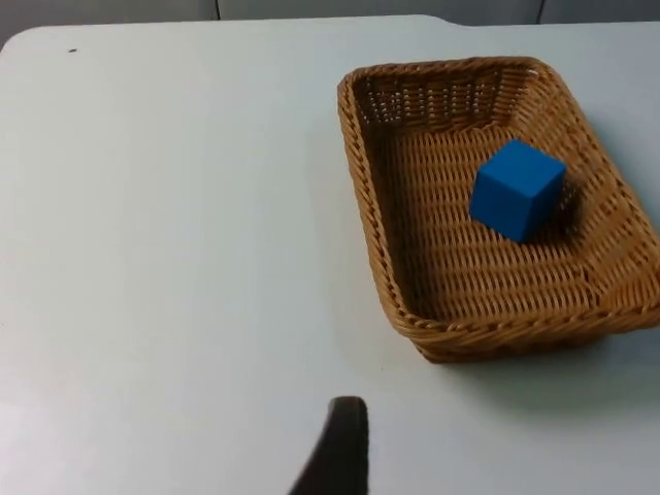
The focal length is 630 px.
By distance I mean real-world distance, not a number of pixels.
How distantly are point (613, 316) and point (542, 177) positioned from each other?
0.427 feet

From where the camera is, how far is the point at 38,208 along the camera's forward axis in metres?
0.554

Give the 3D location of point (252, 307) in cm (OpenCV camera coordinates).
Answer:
(-6.2, 3.8, 48.4)

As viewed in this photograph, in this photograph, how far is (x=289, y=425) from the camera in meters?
0.423

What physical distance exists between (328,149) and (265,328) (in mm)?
210

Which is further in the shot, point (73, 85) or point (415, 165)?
point (73, 85)

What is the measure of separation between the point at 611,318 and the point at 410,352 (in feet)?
0.444

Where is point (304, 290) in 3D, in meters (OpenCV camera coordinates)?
(-0.023, 0.025, 0.494)

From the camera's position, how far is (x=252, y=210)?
1.805 ft

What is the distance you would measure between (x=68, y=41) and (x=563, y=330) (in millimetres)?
626

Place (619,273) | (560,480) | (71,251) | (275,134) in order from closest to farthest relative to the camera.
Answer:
(560,480) < (619,273) < (71,251) < (275,134)

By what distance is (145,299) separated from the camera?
490 millimetres

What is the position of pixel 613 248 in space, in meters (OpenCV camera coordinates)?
(0.203, -0.008, 0.463)

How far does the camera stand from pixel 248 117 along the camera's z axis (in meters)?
0.635

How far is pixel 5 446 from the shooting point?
0.415m

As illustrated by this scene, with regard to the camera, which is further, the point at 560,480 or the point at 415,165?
the point at 415,165

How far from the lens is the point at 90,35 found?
733mm

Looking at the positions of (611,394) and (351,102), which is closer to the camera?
(611,394)

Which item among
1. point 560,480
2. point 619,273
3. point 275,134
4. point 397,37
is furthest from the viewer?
point 397,37

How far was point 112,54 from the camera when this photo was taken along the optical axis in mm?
708

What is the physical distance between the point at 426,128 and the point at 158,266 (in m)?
0.278

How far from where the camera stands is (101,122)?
0.631 meters

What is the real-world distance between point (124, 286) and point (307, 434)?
0.631 feet
